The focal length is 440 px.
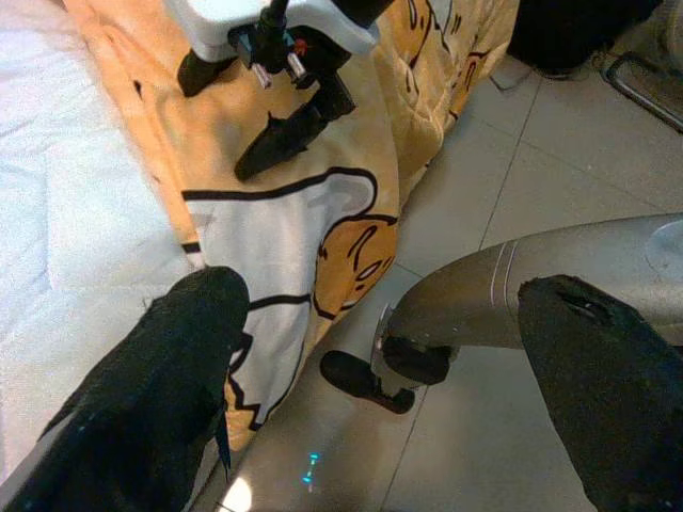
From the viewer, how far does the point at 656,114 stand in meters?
1.201

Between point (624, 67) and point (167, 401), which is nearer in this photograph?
point (167, 401)

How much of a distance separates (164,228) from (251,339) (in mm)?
88

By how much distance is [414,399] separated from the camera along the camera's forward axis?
75.9 centimetres

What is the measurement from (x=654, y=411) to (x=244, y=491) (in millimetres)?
736

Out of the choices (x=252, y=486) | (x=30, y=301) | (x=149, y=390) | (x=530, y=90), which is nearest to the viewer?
(x=149, y=390)

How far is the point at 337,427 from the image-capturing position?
2.417 ft

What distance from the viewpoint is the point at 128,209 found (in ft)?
0.756

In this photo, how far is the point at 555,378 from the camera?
0.086m

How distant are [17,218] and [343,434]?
2.070ft

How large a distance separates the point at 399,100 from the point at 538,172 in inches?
32.24

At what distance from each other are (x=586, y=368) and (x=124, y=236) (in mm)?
219

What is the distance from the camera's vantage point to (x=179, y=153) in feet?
0.799

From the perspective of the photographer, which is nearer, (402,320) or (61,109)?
(61,109)

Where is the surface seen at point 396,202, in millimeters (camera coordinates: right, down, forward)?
(46, -50, 387)

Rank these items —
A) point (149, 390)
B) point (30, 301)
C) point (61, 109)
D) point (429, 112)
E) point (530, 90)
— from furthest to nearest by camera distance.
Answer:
point (530, 90) → point (429, 112) → point (61, 109) → point (30, 301) → point (149, 390)

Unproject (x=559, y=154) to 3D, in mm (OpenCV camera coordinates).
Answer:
(537, -262, 1081)

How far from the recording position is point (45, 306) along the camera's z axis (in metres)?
0.201

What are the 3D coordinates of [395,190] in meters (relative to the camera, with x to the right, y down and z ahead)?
(0.044, -0.059, 0.378)

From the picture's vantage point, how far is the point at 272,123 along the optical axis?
0.249m

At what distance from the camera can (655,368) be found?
0.064 meters

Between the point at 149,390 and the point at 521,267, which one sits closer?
the point at 149,390

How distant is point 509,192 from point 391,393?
1.880 feet
